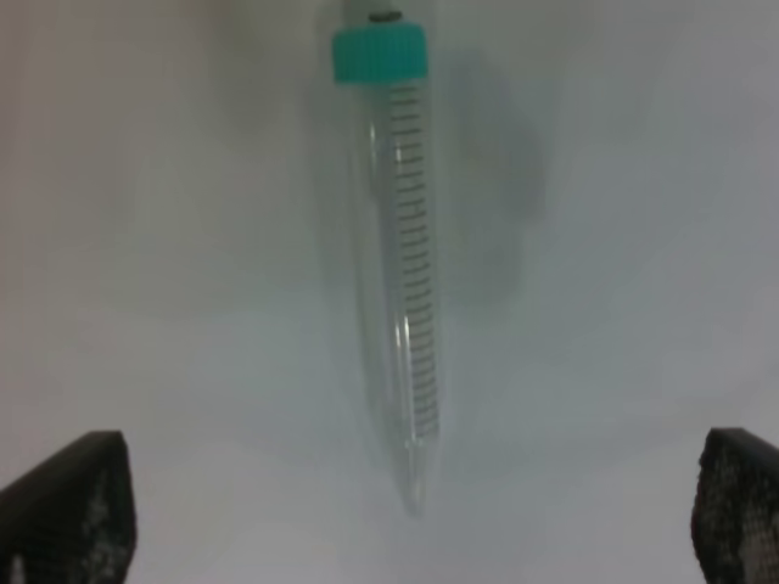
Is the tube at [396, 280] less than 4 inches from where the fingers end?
yes
